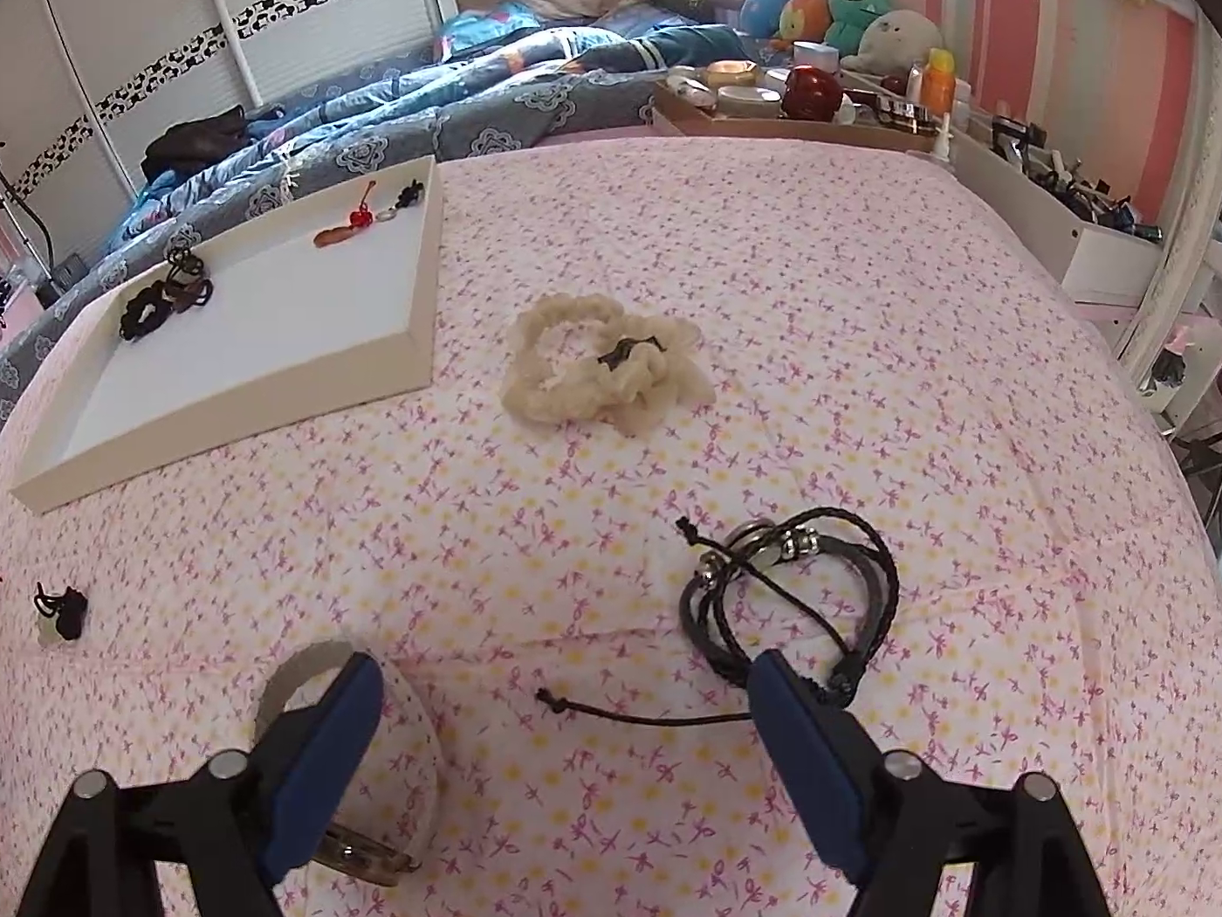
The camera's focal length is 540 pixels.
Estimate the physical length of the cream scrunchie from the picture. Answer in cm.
About 8.0 centimetres.
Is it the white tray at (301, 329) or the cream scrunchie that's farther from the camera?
The white tray.
